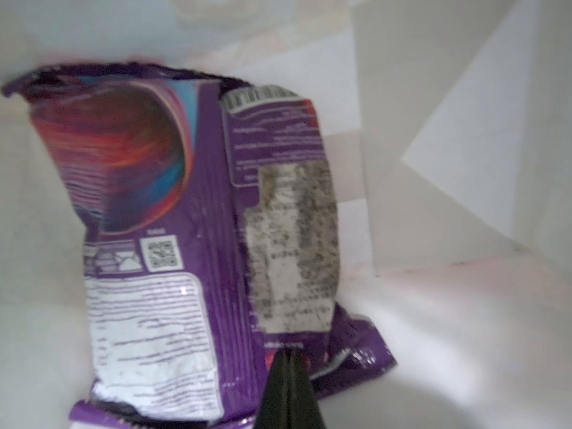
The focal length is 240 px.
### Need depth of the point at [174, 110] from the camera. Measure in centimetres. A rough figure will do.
About 10 centimetres from the camera.

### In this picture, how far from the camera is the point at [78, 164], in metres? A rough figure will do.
Estimated at 0.09 metres.

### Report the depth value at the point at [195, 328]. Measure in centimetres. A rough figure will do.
10 centimetres or so.

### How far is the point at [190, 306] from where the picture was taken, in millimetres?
About 103 millimetres.

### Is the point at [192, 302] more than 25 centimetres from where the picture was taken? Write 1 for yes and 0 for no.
0

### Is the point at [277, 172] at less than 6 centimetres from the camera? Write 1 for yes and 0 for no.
0

